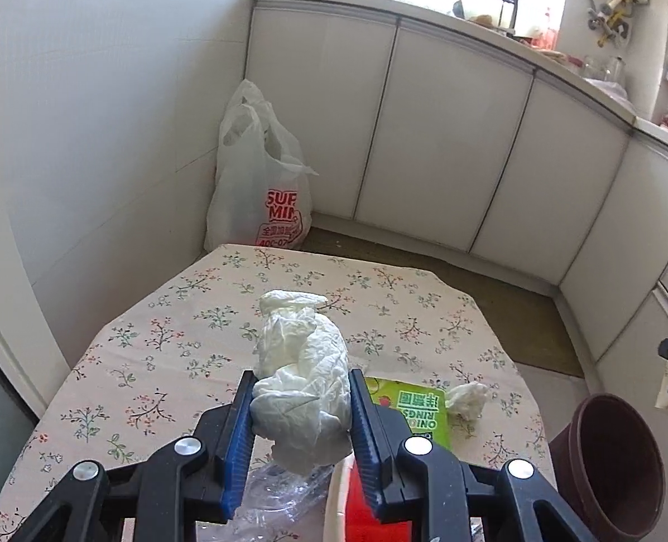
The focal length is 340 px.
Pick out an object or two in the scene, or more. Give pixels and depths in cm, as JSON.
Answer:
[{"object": "green snack packet", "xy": [414, 407], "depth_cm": 33.0}, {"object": "crumpled white paper wad", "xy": [299, 374], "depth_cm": 10.5}, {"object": "white shopping bag", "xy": [260, 179], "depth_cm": 82.3}, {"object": "red instant-noodle cup", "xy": [369, 536], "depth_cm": 16.9}, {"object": "small tissue ball", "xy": [466, 399], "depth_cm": 35.2}, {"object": "table", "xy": [174, 319], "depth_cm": 41.0}]

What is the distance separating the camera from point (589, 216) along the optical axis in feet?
2.986

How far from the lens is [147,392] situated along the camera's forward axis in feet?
1.032

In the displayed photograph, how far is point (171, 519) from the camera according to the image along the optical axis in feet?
0.145

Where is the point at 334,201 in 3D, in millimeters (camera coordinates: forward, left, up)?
(1064, -4, 218)

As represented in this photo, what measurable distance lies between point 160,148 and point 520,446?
0.789m

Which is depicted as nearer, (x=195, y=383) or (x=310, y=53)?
(x=195, y=383)

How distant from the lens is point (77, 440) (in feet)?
0.791

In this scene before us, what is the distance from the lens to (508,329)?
3.116ft

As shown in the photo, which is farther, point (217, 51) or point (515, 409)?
point (217, 51)

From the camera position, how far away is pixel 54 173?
0.343m

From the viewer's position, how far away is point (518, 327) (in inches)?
38.10

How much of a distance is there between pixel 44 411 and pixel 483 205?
3.711 ft

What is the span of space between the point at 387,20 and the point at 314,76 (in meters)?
0.263

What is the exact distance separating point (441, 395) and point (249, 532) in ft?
0.796

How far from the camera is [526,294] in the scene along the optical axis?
1.126m

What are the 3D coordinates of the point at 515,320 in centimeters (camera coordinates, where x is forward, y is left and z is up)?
(99.4, -59.3, -14.8)
